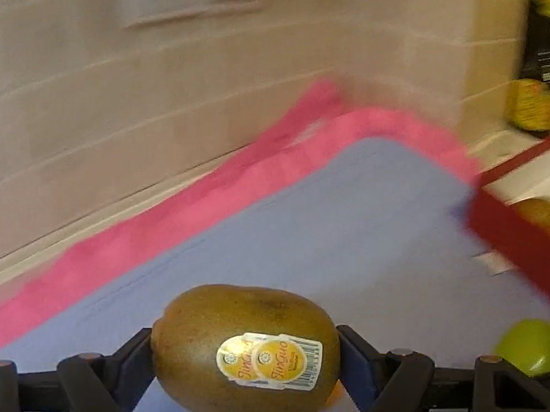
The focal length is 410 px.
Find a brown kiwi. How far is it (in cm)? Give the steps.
Pixel: (243, 325)
Opposite edges: (152, 351), (340, 365)
Size in pixels = sqrt((340 - 152)^2 + (365 - 351)^2) = 189 px
Physical size: about 5.8 cm
Depth = focal length * physical size / size in pixels = 410 * 5.8 / 189 = 12.6 cm
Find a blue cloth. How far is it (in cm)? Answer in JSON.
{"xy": [298, 248], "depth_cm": 39.6}
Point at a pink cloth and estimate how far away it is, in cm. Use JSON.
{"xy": [133, 237], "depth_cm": 40.8}
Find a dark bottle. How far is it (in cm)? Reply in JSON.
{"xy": [540, 72], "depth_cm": 51.7}
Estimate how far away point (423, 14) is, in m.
0.419
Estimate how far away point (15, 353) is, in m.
0.299
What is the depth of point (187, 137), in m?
0.449
